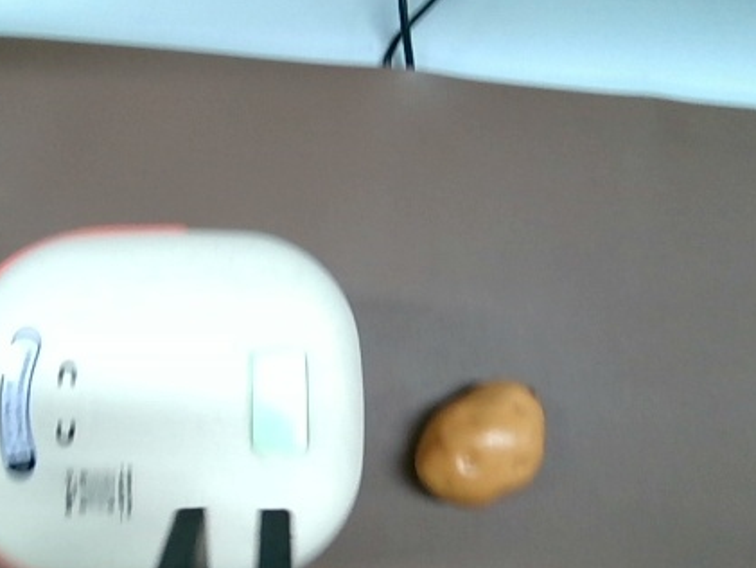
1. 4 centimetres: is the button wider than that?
no
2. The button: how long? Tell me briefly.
It's 4.7 centimetres long.
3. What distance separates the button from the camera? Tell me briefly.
It's roughly 31.0 centimetres from the lens.
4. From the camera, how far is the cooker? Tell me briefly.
Roughly 30.9 centimetres.
